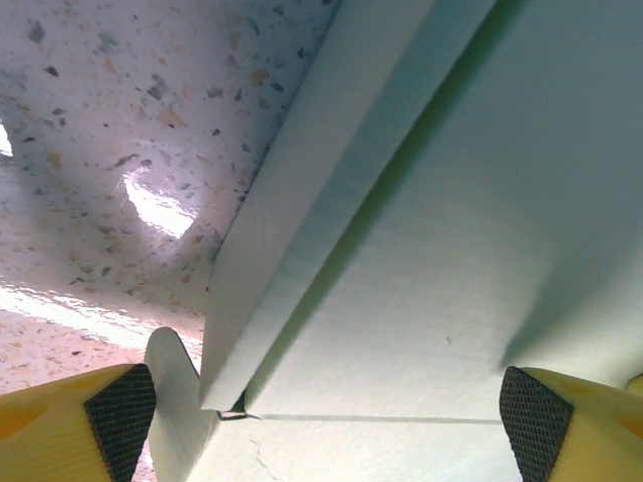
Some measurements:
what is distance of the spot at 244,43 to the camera 7 centimetres
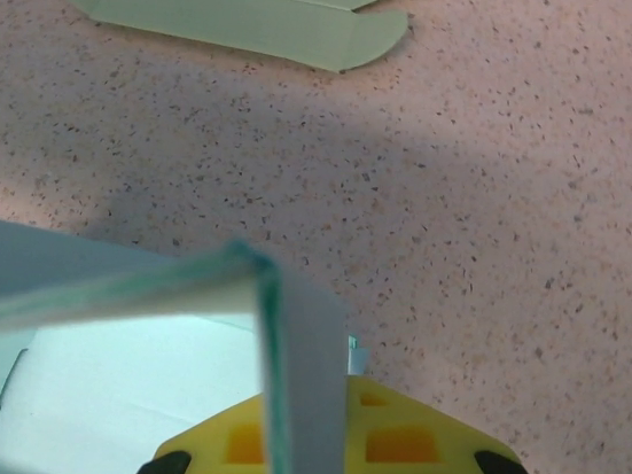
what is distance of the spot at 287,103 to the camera 24 centimetres
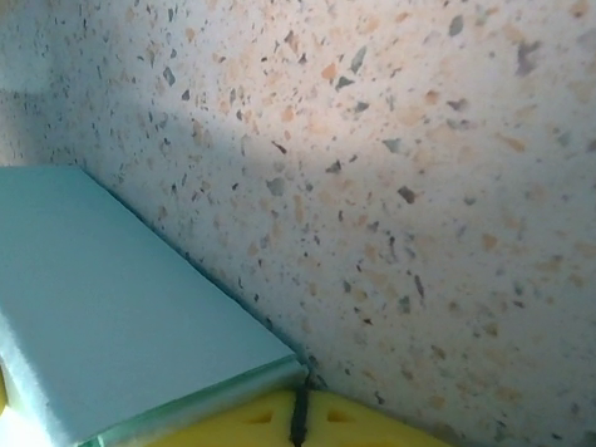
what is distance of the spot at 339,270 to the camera 8 centimetres
